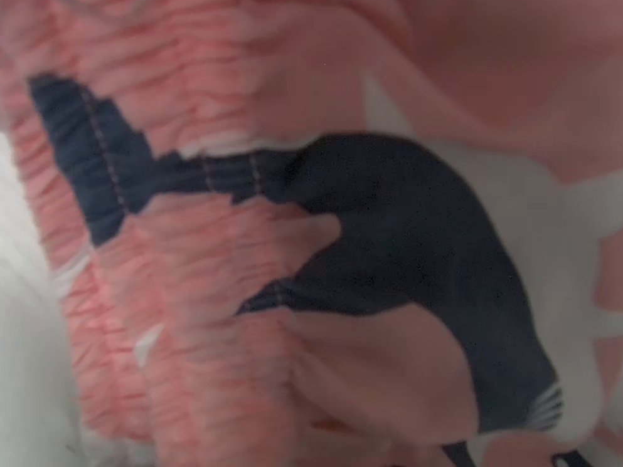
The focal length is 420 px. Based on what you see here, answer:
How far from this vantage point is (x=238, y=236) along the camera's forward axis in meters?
0.073

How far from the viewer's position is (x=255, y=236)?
7.6 cm

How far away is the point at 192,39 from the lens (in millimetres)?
63

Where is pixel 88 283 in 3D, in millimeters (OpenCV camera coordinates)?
(-38, 8, 66)

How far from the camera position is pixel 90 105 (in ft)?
0.195

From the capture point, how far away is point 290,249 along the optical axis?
0.080m

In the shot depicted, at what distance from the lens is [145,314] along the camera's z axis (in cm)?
6.8

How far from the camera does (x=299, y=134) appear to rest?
7.5 centimetres

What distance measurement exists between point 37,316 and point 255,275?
4.7 centimetres

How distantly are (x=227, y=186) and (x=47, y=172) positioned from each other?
1.13 inches

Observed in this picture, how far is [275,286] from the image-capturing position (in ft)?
0.260

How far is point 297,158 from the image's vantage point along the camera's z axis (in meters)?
0.076

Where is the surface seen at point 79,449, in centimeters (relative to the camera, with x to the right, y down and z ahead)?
(-5.4, 4.7, 9.0)

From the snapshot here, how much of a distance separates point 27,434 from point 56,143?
6.4 cm

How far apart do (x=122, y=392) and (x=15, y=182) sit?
42mm

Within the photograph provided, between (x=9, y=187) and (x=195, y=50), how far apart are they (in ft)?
0.143

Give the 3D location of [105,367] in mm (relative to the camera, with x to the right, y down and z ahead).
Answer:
(-36, 22, 69)
